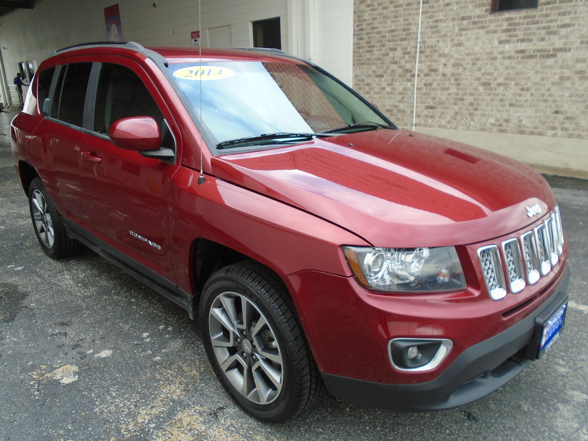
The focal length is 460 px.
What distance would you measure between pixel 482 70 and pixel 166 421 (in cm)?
798

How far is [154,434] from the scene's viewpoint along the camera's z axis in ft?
7.25

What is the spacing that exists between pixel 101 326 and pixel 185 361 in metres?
0.79

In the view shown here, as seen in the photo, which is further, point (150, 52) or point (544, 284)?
point (150, 52)

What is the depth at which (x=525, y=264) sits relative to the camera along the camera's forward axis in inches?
76.2

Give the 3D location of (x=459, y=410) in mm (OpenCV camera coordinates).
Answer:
(850, 976, 2348)

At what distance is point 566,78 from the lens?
7.32 m

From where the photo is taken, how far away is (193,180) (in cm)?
235

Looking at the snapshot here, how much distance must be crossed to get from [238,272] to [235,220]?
246 mm

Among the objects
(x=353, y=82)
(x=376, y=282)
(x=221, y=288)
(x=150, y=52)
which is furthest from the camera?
(x=353, y=82)

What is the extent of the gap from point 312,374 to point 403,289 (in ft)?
1.98

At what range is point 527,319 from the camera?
189 cm

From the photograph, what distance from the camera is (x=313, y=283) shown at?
5.95 ft

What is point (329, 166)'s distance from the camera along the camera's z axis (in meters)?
2.22

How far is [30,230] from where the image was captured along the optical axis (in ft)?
17.4

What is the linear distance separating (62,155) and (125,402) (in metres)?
2.04

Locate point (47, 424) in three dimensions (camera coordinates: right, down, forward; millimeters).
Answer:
(-1225, 1015, 2273)

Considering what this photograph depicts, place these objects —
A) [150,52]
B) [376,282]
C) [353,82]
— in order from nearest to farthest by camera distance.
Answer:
[376,282] → [150,52] → [353,82]

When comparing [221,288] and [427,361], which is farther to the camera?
[221,288]

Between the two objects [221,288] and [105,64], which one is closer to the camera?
[221,288]

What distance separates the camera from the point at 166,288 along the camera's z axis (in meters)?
2.79

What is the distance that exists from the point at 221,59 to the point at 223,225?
1.33 metres

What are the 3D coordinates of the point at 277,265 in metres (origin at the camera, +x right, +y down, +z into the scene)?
(-0.07, 0.19, 1.93)
